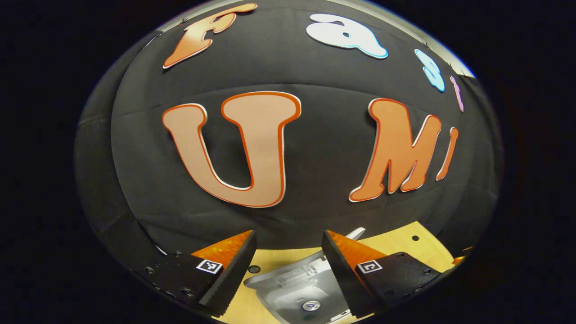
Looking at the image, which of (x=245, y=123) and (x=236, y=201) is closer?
(x=245, y=123)

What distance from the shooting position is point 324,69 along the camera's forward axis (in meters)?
0.238

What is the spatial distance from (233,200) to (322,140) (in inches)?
11.35

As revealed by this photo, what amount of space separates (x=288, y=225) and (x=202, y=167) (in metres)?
0.328

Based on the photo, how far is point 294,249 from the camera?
57.0 centimetres

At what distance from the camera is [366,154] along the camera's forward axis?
0.315m

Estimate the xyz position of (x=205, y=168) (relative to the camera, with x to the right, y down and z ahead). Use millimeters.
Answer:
(-207, 8, 320)

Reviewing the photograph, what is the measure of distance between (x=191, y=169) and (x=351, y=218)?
52.4 cm

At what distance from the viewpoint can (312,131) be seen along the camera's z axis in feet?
0.936

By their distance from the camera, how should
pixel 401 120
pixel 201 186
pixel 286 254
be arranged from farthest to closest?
pixel 286 254 → pixel 201 186 → pixel 401 120

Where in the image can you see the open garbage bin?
[293, 292]

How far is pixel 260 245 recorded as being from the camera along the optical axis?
0.541 m

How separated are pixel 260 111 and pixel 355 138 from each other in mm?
214

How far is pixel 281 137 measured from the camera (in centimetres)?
25.4

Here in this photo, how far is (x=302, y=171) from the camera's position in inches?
12.72

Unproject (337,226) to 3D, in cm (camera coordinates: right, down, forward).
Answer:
(17.8, 24.7, 45.3)

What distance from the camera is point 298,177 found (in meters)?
0.331

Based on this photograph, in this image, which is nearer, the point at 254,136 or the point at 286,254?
the point at 254,136
